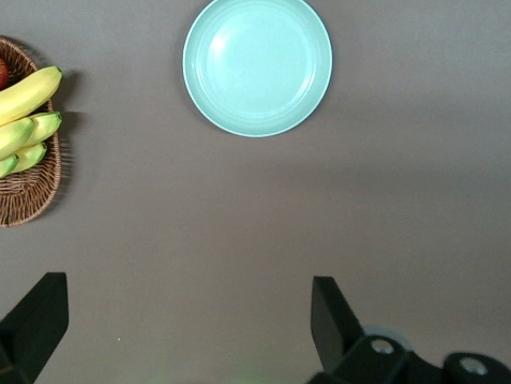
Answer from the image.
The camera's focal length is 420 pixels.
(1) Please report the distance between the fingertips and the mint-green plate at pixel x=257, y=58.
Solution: It's 448 mm.
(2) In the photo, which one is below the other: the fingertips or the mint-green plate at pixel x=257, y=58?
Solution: The fingertips appear below the mint-green plate at pixel x=257, y=58 in the photo.
